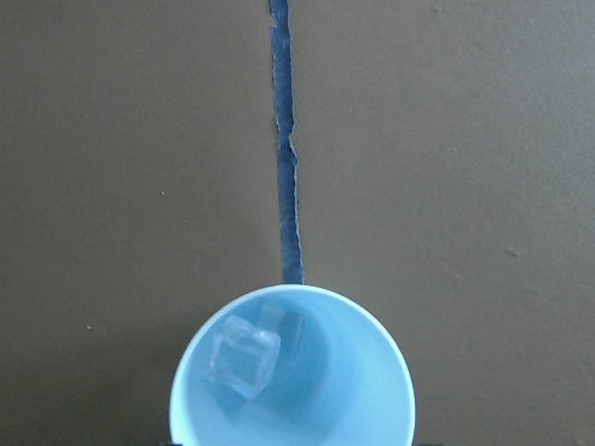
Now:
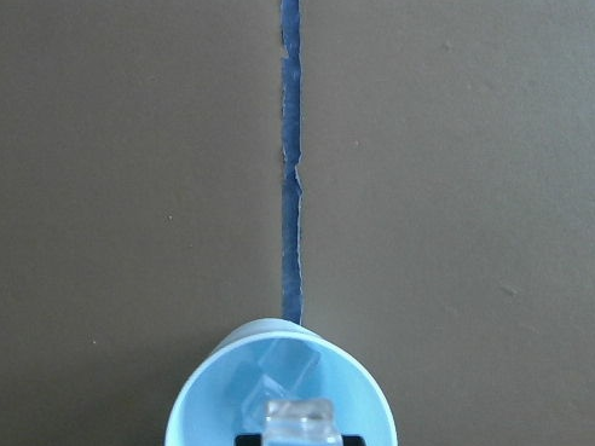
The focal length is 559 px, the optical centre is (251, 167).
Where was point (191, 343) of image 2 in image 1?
[190, 323]
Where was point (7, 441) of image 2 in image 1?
out of view
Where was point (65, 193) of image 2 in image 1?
[53, 173]
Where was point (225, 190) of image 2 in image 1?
[218, 163]
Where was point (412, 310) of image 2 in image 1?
[416, 277]
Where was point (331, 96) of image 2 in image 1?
[322, 63]
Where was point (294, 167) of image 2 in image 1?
[288, 137]
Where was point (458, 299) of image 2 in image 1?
[462, 263]
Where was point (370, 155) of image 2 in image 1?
[365, 121]
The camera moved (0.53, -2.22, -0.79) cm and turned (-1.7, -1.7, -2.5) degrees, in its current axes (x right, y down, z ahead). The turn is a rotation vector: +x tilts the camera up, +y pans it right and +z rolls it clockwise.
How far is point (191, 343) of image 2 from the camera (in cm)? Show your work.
Same point in image 1: (190, 323)
Lens distortion: small
Corrected for the turn = (190, 323) rotated by (1.7, 1.7, 2.5) degrees = (201, 302)
Disparity in y = 302 - 343 = -41 px
Pixels from centre = 302 - 167 = 135 px
Depth = (focal length * move down - pixels from centre * move ahead) / disparity = (559 * (-2.22) - 135 * (-0.79)) / (-41) = (-1240.98 - (-106.65)) / (-41) = -1134.33 / (-41) = 27.7 cm
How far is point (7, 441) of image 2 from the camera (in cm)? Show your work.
Same point in image 1: out of view, so can't triangulate
Depth by eye ≈ 26.6 cm
